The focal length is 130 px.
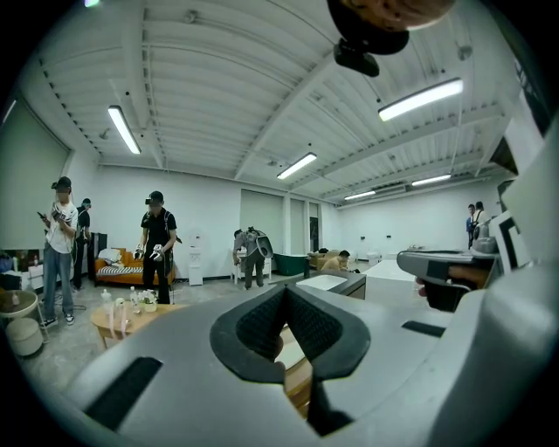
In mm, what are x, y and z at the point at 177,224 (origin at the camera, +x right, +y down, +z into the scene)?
(-2406, 62, 2558)

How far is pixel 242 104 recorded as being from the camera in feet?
4.444

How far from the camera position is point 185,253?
259.6 centimetres

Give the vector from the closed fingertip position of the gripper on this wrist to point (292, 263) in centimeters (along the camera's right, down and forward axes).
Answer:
(24.0, 106.7, 338.5)

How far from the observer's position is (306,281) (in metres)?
1.047

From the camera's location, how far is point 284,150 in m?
2.431

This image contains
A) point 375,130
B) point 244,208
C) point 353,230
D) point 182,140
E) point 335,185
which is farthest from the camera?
point 353,230

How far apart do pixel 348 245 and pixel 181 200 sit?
19.749ft

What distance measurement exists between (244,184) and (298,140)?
2.016 m

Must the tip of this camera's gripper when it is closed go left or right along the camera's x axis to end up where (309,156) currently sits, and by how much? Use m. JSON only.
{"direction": "right", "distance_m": 0.445}

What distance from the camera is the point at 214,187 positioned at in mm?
3106

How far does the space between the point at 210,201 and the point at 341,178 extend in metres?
3.648

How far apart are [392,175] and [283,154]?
305.9 centimetres

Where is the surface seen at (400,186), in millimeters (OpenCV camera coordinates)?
(3744, -1142, 3324)

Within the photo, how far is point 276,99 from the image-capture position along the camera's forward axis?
130.9 centimetres

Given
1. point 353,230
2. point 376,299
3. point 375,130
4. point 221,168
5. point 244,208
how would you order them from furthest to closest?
point 353,230
point 244,208
point 221,168
point 375,130
point 376,299

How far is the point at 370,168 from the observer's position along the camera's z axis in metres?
2.863

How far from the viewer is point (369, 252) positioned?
4283 millimetres

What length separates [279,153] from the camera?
2.525m

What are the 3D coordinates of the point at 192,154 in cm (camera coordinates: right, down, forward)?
(-193.6, -144.2, 233.0)

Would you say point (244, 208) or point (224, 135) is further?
point (244, 208)

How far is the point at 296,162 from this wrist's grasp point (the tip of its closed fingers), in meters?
2.511

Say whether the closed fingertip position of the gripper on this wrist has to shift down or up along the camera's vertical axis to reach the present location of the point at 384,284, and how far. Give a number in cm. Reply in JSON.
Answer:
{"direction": "down", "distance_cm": 73.5}

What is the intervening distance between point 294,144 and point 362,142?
125.4cm

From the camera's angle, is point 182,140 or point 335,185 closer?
point 182,140

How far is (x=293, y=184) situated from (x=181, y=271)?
386.7 centimetres
